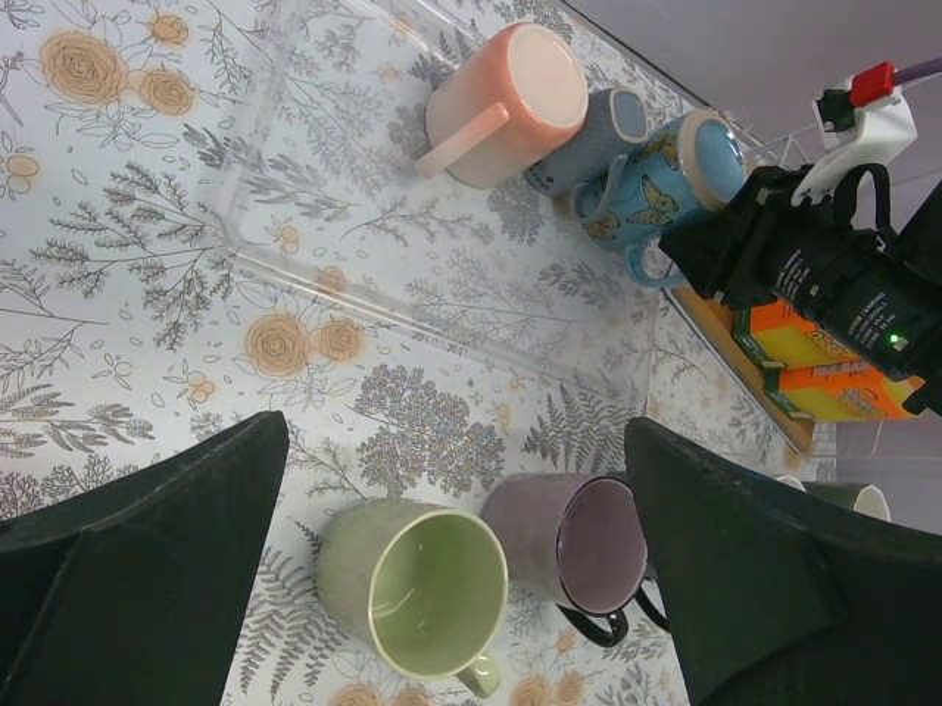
Query: Which way must you shift to be aligned with the purple mug at pixel x=590, y=530: left or right?
Result: The lateral correction needed for the purple mug at pixel x=590, y=530 is to the right.
Query: Figure out the distance from the fingertips to the blue butterfly mug at pixel x=685, y=172. (Unit: cm)
Result: The gap from the gripper tips to the blue butterfly mug at pixel x=685, y=172 is around 35.0 centimetres.
Query: How far in front of the tool tip does the purple mug at pixel x=590, y=530 sit along the gripper's axis, ignoring sideways offset? (Unit: cm)
Result: In the pointing direction, the distance still to close between the jaws and the purple mug at pixel x=590, y=530 is 9.6 centimetres.
